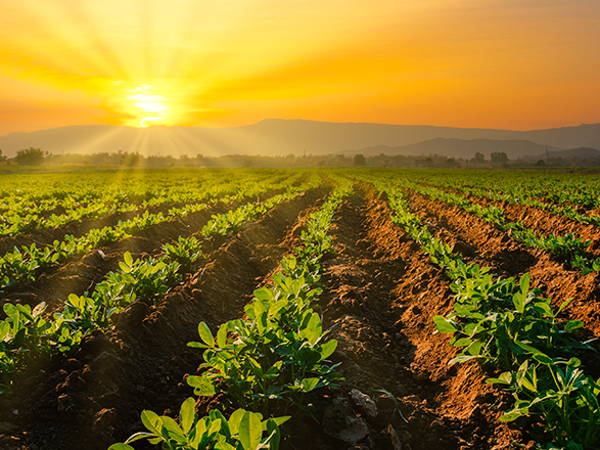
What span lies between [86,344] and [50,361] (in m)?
0.28

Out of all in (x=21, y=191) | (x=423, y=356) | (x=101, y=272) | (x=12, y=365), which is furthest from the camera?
(x=21, y=191)

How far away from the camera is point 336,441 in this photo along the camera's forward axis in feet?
8.24

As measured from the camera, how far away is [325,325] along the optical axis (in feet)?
14.9

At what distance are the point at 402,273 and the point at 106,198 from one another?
49.1 feet

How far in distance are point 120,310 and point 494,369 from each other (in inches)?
144

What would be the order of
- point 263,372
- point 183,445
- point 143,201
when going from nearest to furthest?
point 183,445
point 263,372
point 143,201

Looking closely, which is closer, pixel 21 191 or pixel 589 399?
pixel 589 399

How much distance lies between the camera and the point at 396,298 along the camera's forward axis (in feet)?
19.5

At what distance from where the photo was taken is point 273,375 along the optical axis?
97.9 inches

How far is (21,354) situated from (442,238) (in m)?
7.62

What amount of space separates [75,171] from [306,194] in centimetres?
6011

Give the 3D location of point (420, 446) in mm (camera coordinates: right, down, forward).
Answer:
(851, 1558, 2678)

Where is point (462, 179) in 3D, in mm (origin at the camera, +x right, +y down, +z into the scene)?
(14803, -4129, 34344)

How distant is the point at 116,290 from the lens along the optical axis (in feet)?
14.1

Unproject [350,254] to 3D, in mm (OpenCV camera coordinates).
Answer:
(1069, 617, 8146)

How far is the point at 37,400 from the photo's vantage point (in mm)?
3135

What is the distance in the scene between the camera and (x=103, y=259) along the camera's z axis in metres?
8.10

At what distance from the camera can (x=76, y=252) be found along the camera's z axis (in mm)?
7798

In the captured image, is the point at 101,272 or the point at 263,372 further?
the point at 101,272

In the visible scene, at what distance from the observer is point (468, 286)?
339 centimetres

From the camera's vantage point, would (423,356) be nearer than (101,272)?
Yes

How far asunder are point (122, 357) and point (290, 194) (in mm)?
15000
